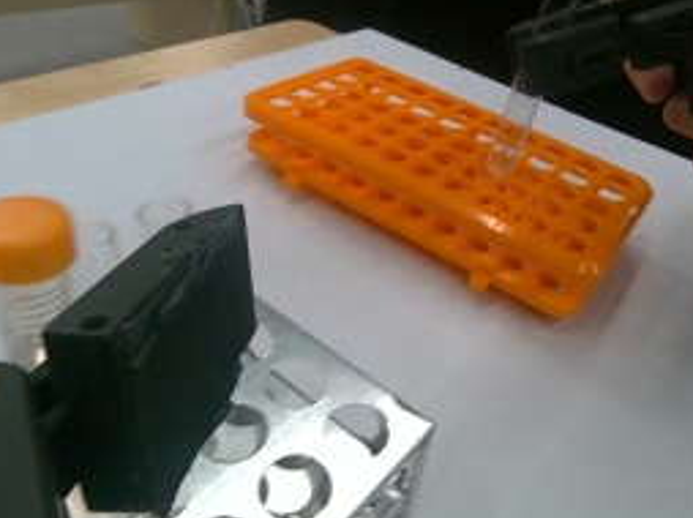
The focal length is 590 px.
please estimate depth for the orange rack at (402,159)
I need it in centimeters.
About 35.1 cm.
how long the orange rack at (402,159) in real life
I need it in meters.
About 0.243 m.
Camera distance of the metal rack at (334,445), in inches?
About 6.4 in.
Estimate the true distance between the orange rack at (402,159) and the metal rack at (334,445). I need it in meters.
About 0.214 m.
